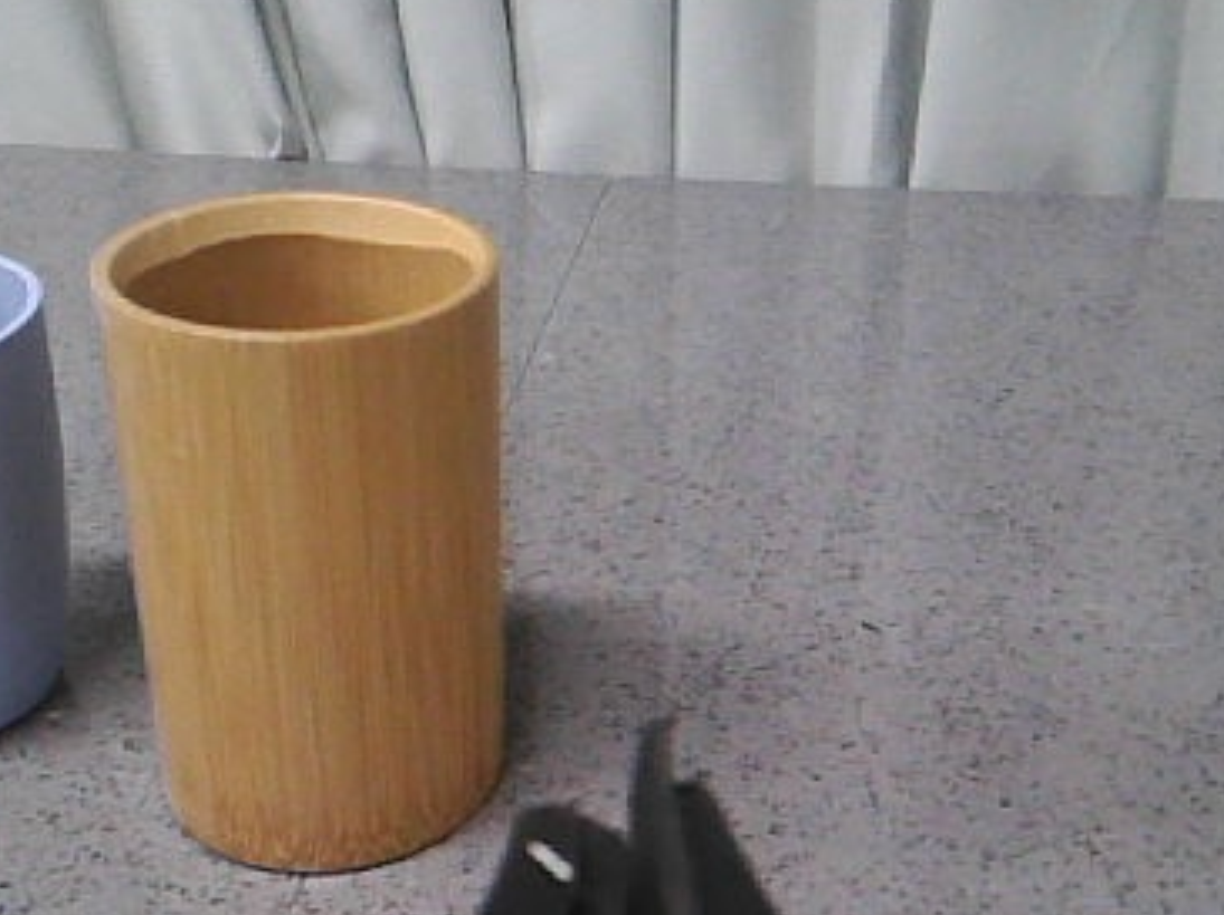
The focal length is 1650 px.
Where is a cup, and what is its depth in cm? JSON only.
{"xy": [300, 336], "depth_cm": 30.9}
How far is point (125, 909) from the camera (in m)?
0.36
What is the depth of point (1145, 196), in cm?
74.9
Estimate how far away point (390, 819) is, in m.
0.36
